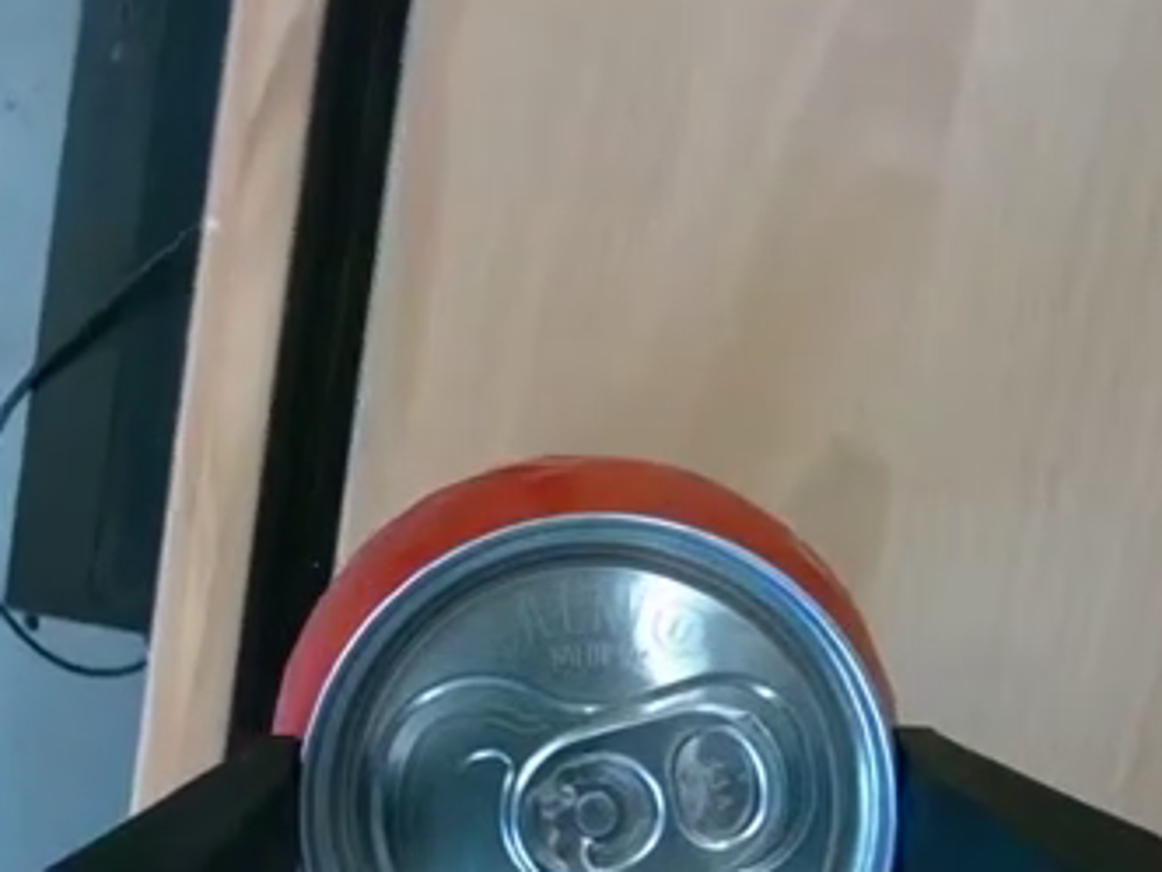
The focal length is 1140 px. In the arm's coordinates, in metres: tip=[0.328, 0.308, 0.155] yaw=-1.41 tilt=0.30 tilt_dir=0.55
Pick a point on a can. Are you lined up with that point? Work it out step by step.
Can: at (582, 705)
Going straight down, the gripper lands at: (598, 788)
Offset right in the image ~ -0.001 m
Offset up in the image ~ 0.010 m
Image right, in the arm's axes = (cos(yaw), sin(yaw)) = (cos(-1.41), sin(-1.41)) = (0.160, -0.987)
Image up, in the arm's axes = (-sin(yaw), cos(yaw)) = (0.987, 0.160)
Move = offset right * image right + offset up * image up = -0.001 * (0.160, -0.987) + 0.010 * (0.987, 0.160) = (0.010, 0.003) m
Target = tip + move = (0.328, 0.308) + (0.010, 0.003) = (0.338, 0.311) m
Length of the move = sqrt(0.010**2 + 0.003**2) = 0.010 m
Lined up (within 0.02 m)? 0.010 < 0.02, so yes
